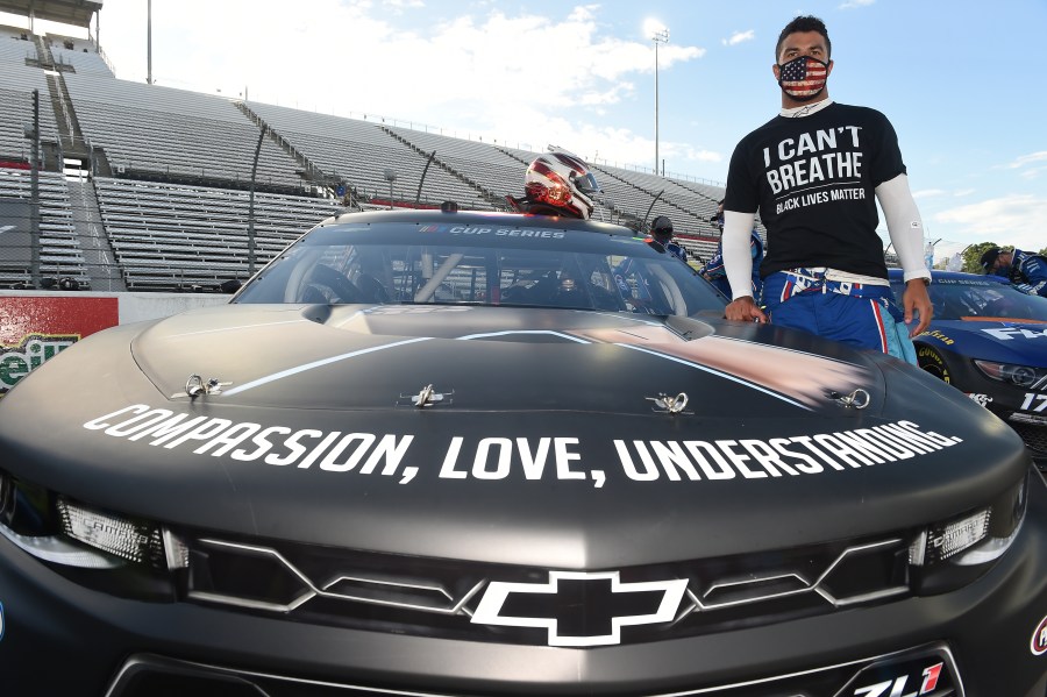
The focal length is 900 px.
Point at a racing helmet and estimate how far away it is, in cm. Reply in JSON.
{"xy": [562, 184], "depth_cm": 387.1}
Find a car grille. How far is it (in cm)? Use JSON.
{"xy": [463, 588], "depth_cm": 129.7}
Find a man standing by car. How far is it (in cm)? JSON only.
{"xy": [825, 210], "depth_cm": 266.2}
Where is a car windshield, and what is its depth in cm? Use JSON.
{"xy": [482, 269], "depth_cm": 255.7}
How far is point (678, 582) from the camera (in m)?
1.312
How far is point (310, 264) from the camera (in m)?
2.561
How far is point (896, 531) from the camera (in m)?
1.398
